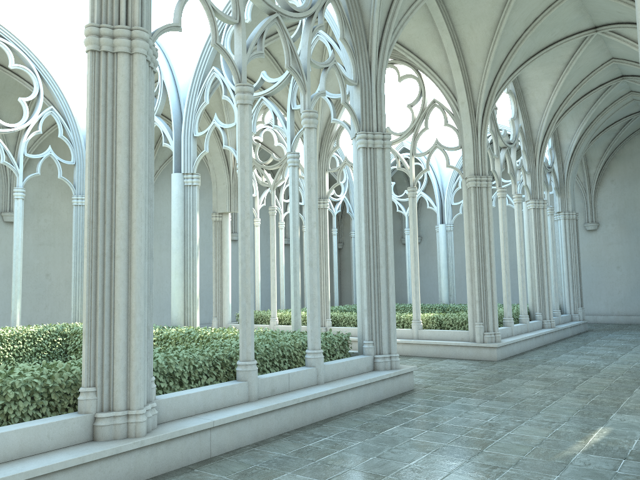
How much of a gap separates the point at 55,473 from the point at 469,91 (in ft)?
36.5

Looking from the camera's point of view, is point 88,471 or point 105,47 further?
point 105,47

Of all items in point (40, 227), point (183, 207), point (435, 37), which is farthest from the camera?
point (40, 227)

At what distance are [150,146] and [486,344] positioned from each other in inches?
352

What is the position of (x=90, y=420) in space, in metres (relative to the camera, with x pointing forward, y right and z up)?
(4.74, -1.96, -1.54)

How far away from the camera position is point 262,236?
25.4 meters

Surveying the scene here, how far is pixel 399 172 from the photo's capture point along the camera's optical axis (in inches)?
1057

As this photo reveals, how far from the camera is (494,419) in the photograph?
6.66 m

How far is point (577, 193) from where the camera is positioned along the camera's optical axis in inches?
913

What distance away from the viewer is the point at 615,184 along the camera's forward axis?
73.3ft

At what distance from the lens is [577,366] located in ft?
35.4

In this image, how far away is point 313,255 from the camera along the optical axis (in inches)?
294

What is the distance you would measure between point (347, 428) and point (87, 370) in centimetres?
301

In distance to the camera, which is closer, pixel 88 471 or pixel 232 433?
pixel 88 471

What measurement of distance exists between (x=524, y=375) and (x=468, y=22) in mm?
7295

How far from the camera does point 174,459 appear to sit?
5.04 meters

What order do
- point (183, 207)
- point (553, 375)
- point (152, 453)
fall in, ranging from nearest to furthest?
point (152, 453)
point (553, 375)
point (183, 207)

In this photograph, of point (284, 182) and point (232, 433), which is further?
point (284, 182)

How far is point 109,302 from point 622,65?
52.7 feet

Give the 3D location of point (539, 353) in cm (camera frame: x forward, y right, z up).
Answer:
(1298, 514, -266)

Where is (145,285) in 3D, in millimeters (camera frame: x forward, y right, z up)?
(5110, -1611, -424)

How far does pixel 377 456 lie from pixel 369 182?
14.9 feet

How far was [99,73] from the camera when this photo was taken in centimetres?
508
